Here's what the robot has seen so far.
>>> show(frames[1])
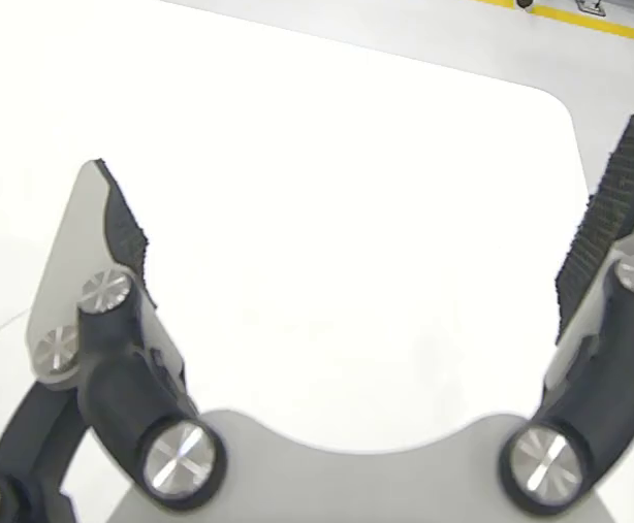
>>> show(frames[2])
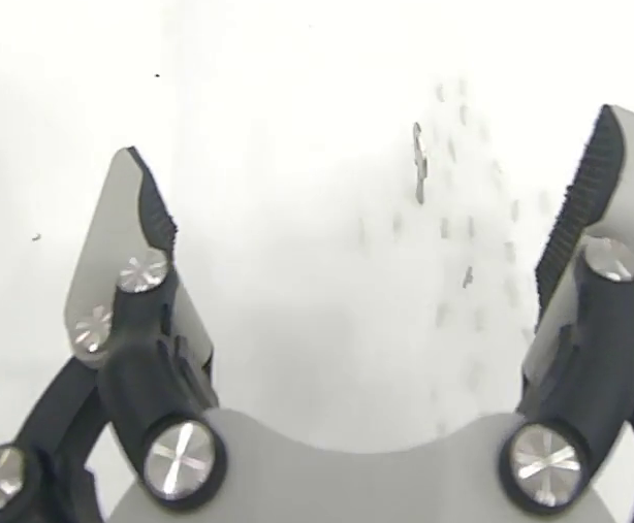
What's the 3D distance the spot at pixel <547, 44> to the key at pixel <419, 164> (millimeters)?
Roughly 79 mm
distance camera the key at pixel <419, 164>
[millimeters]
Roughly 184 mm
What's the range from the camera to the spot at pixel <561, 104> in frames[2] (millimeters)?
Roughly 184 mm
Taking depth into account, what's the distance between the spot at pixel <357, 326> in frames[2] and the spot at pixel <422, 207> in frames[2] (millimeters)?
Roughly 48 mm
